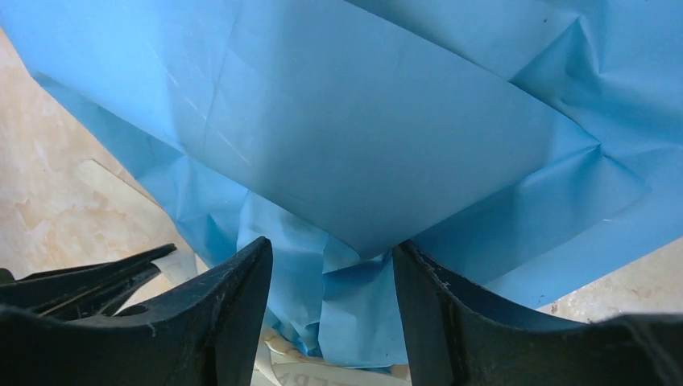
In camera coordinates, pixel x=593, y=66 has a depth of 9.8 cm.
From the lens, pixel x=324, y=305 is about 14.4 cm away.
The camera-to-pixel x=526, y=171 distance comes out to 11.3 cm.
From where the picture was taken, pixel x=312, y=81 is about 10.8 cm away.
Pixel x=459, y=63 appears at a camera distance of 10.5 cm.
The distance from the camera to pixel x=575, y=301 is 14.7 cm.
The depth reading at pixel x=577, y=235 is 11.7 cm.
